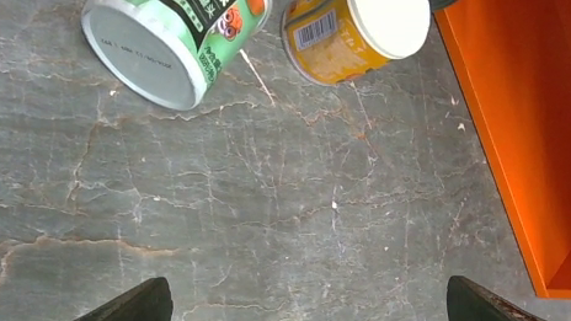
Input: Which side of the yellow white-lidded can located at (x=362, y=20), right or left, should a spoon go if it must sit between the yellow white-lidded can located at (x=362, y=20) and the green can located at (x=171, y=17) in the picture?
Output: left
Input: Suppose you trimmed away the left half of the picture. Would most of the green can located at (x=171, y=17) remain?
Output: no
